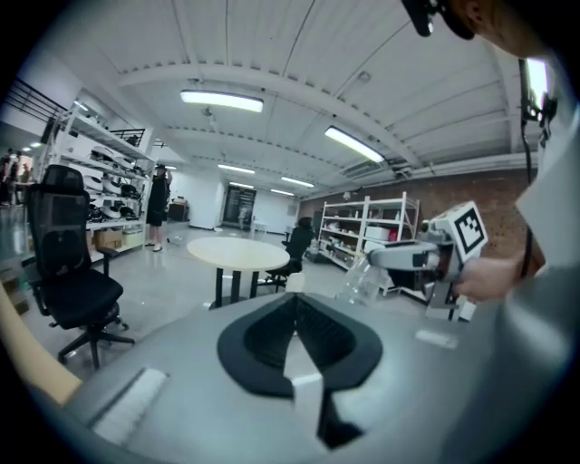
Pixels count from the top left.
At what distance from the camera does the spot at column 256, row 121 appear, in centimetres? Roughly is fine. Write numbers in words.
two hundred fifteen centimetres
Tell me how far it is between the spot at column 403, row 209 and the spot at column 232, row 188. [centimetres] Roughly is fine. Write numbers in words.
five hundred twenty-two centimetres
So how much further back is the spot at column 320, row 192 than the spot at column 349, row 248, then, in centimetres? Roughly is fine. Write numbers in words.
two hundred five centimetres
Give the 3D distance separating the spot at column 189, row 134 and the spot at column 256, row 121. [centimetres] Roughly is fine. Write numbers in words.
one hundred seventy-five centimetres
